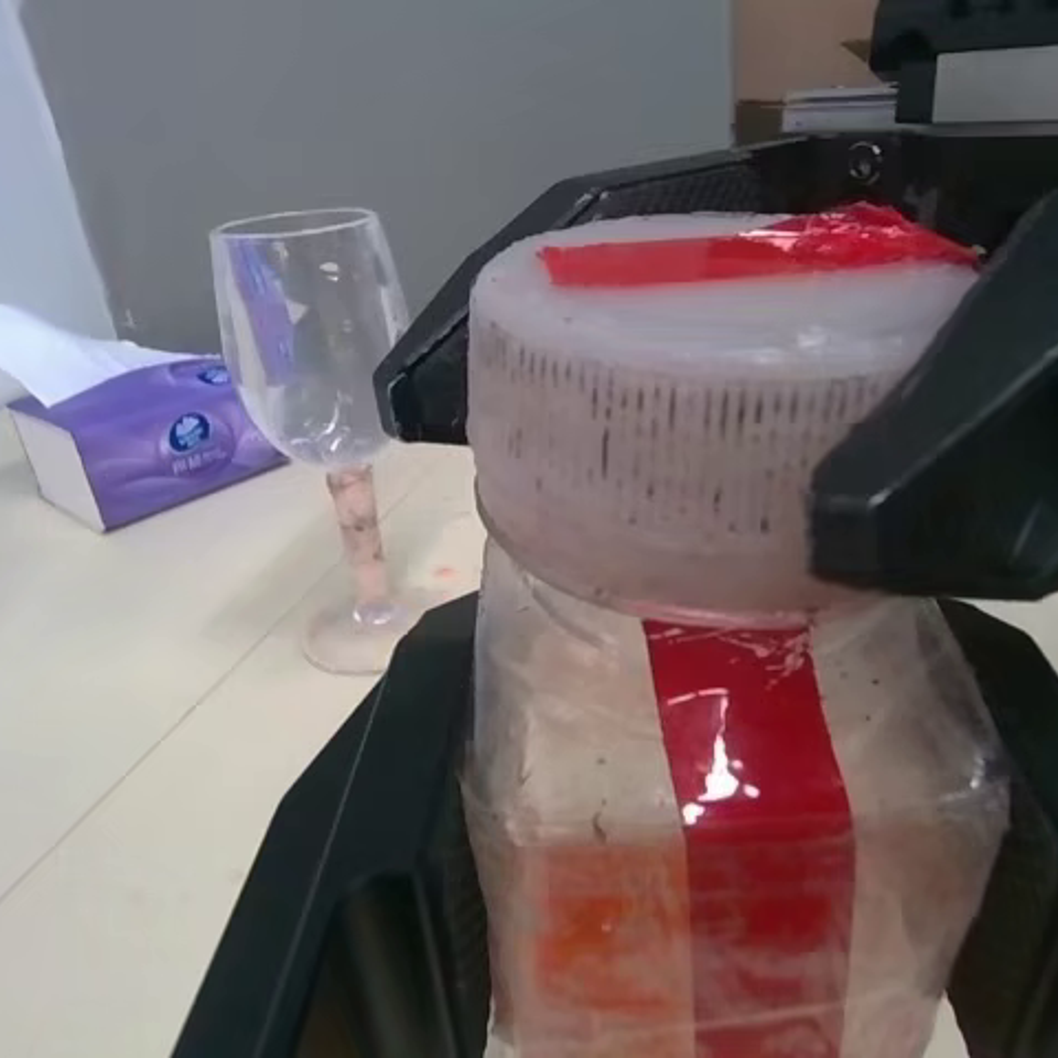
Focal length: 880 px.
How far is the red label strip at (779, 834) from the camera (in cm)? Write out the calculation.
True span ≈ 1.1 cm
Edges: (687, 846), (851, 825)
Apparent span = √((851 − 687)² + (846 − 825)²) = 165 px
Distance = focal length × true span ÷ apparent span = 880 × 1.1 ÷ 165 = 5.9 cm
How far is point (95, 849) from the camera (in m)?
0.276
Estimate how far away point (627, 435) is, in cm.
5.6
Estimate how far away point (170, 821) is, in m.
0.285
